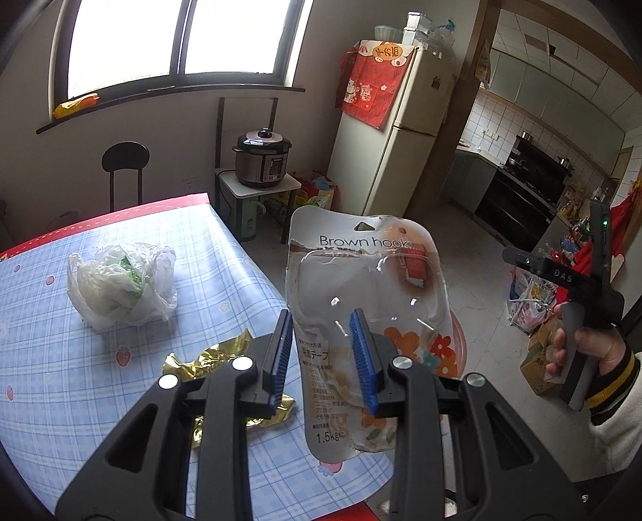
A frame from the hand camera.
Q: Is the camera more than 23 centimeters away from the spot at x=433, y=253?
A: No.
